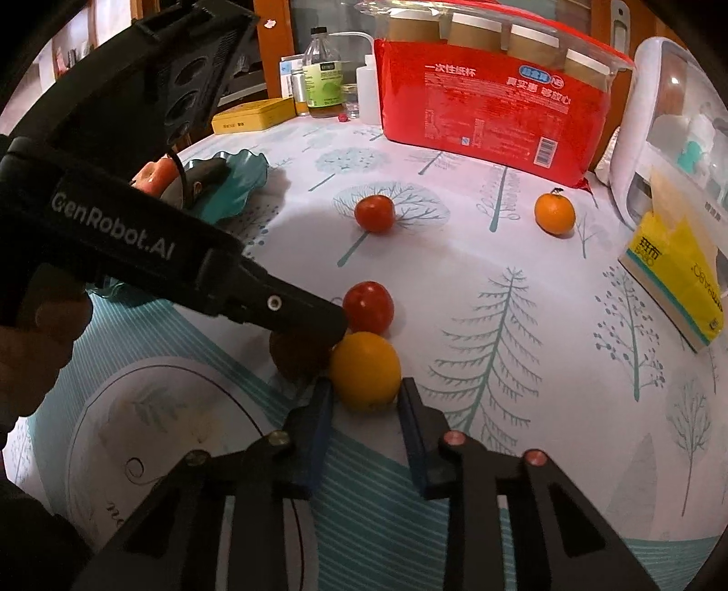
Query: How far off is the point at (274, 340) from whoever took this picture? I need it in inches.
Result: Approximately 4.9 inches.
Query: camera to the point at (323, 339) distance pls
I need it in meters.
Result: Approximately 0.116 meters.
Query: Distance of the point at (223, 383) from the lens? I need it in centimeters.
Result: Approximately 13.6 centimeters.
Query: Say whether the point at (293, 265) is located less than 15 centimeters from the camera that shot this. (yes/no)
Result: No.
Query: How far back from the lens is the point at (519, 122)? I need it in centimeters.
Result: Approximately 22.2 centimeters.
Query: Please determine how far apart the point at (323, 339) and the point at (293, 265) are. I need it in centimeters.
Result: Approximately 8.9 centimeters.
